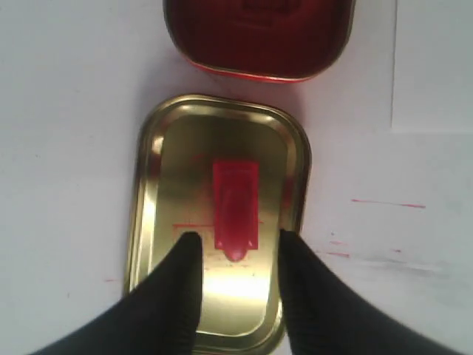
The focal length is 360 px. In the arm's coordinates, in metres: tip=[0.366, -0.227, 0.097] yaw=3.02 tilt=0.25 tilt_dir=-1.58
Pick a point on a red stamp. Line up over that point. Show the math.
Red stamp: pixel (236, 209)
Spot straight below the gripper: (241, 232)
Error right in the image ≈ -0.001 m
Error up in the image ≈ 0.008 m
Image right, in the arm's axes = (cos(yaw), sin(yaw)) = (cos(3.02), sin(3.02)) = (-0.993, 0.121)
Image up, in the arm's axes = (-sin(yaw), cos(yaw)) = (-0.121, -0.993)
Move = error right · image right + error up · image up = -0.001 · (-0.993, 0.121) + 0.008 · (-0.121, -0.993) = (0.000, -0.008) m
Target = tip + move = (0.366, -0.227) + (0.000, -0.008) = (0.366, -0.235) m
Distance to move = √(0.000² + (-0.008)²) = 0.008 m
Lined up before the move (within 0.02 m)? 0.008 < 0.02, so yes
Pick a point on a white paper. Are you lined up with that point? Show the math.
White paper: pixel (432, 66)
Spot straight below the gripper: (241, 232)
Error right in the image ≈ 0.096 m
Error up in the image ≈ 0.071 m
Image right, in the arm's axes = (cos(yaw), sin(yaw)) = (cos(3.02), sin(3.02)) = (-0.993, 0.121)
Image up, in the arm's axes = (-sin(yaw), cos(yaw)) = (-0.121, -0.993)
Move = error right · image right + error up · image up = 0.096 · (-0.993, 0.121) + 0.071 · (-0.121, -0.993) = (-0.104, -0.059) m
Target = tip + move = (0.366, -0.227) + (-0.104, -0.059) = (0.262, -0.286) m
Distance to move = √((-0.104)² + (-0.059)²) = 0.120 m
Lined up (within 0.02 m)? 0.120 ≥ 0.02, so no
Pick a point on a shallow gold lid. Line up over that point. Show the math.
Shallow gold lid: pixel (174, 156)
Spot straight below the gripper: (241, 232)
Error right in the image ≈ -0.034 m
Error up in the image ≈ 0.026 m
Image right, in the arm's axes = (cos(yaw), sin(yaw)) = (cos(3.02), sin(3.02)) = (-0.993, 0.121)
Image up, in the arm's axes = (-sin(yaw), cos(yaw)) = (-0.121, -0.993)
Move = error right · image right + error up · image up = -0.034 · (-0.993, 0.121) + 0.026 · (-0.121, -0.993) = (0.031, -0.030) m
Target = tip + move = (0.366, -0.227) + (0.031, -0.030) = (0.397, -0.257) m
Distance to move = √(0.031² + (-0.030)²) = 0.043 m
Lined up before the move (within 0.02 m)? 0.043 ≥ 0.02, so no
